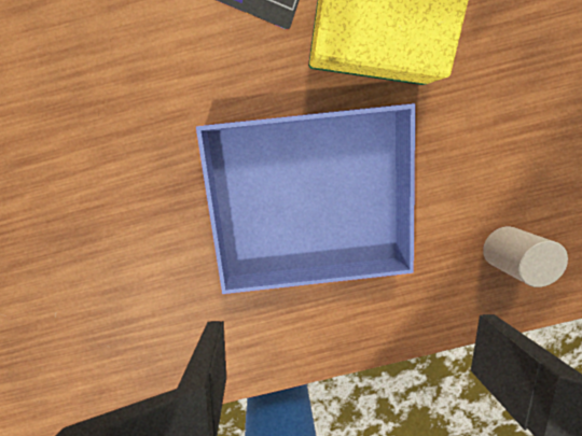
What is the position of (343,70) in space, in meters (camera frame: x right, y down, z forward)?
(0.039, -0.111, 0.240)

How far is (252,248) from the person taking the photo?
27.6 cm

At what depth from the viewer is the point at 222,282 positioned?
0.252 metres

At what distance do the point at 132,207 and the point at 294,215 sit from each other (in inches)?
5.45

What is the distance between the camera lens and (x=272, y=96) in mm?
250

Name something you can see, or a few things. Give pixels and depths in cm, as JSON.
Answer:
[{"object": "tray", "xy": [310, 197], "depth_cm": 27.0}, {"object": "cylinder", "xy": [526, 256], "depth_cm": 25.5}, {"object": "sponge", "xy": [388, 20], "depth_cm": 21.2}]

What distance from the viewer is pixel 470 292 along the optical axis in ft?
1.013

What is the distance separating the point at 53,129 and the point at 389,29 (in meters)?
0.261

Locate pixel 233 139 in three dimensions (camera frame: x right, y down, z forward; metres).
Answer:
(-0.047, -0.063, 0.253)

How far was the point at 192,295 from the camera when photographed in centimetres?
28.5

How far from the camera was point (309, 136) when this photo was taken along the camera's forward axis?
25.7 cm

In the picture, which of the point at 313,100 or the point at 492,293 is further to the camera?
the point at 492,293

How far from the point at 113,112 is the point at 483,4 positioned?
0.296 metres

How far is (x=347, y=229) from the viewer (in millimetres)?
280

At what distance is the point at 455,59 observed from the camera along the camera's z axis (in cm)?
25.7

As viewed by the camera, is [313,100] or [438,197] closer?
[313,100]

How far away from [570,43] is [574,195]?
0.413 feet
